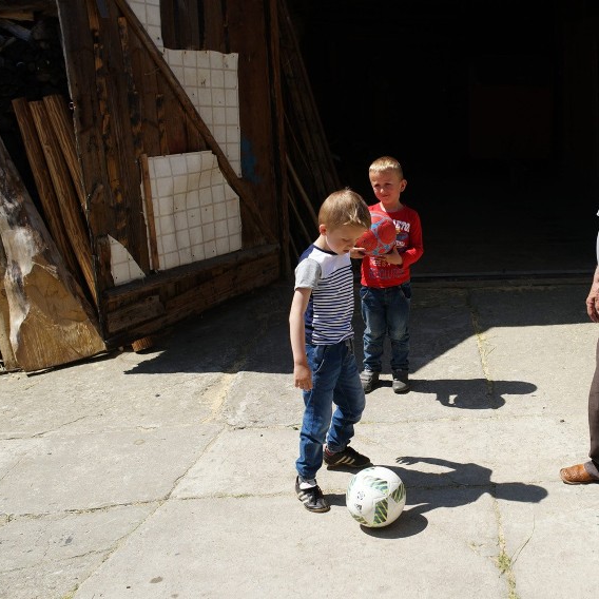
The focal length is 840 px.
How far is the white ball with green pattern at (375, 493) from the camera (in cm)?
366.8
